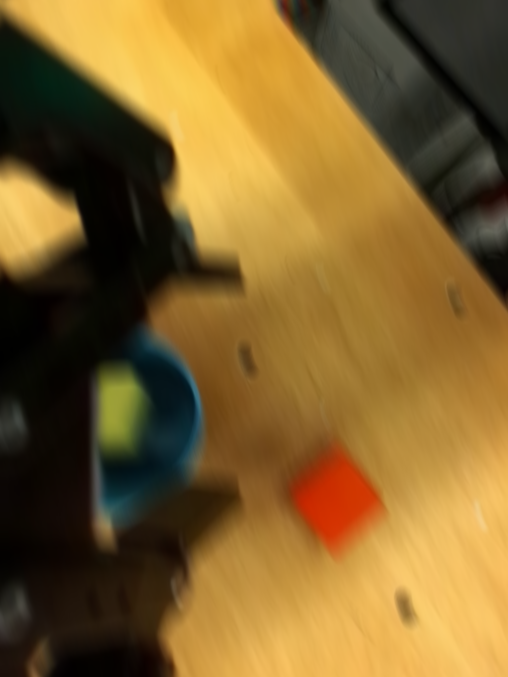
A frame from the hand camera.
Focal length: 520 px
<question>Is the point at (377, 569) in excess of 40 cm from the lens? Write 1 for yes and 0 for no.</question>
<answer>0</answer>
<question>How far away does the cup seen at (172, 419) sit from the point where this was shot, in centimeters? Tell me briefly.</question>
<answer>Roughly 26.5 cm from the viewpoint.</answer>
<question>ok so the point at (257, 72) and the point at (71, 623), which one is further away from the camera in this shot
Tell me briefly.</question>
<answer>The point at (257, 72) is deeper.</answer>
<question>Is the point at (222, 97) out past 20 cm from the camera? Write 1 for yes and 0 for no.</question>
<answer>1</answer>
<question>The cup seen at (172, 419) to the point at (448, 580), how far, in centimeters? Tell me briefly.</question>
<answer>Looks like 18.2 cm.</answer>
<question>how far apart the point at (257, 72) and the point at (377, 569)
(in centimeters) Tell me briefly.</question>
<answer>It comes to 32.3 cm.</answer>
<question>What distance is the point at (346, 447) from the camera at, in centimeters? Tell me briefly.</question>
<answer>Its depth is about 31.2 cm.</answer>
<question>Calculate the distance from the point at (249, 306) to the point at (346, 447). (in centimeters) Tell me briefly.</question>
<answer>About 10.2 cm.</answer>
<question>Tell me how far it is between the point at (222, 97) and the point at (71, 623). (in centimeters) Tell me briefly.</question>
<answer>Best guess: 33.1 cm.</answer>
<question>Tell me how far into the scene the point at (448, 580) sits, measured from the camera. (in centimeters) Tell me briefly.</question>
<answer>The point at (448, 580) sits about 30.4 cm away.</answer>
